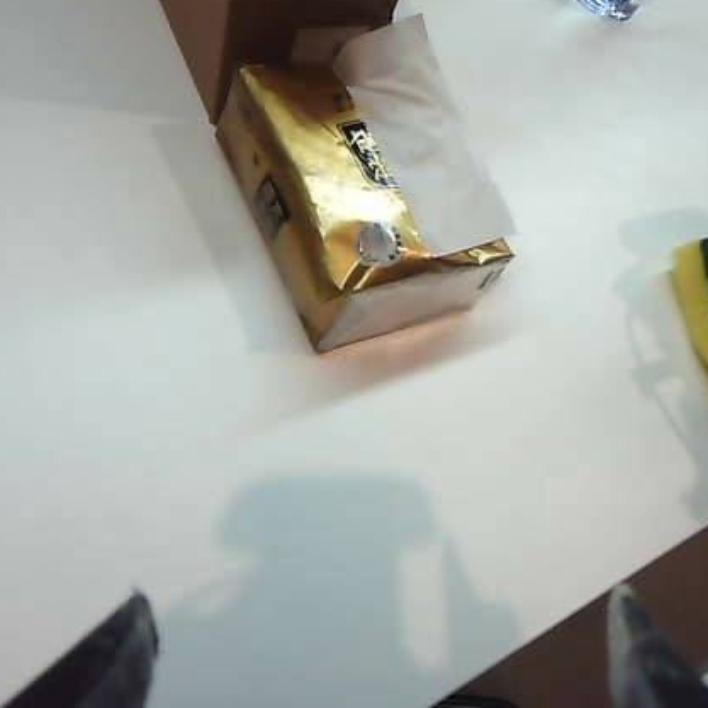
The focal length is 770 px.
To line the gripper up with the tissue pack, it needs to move 0.038 meters to the left.
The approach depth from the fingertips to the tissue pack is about 0.250 meters.
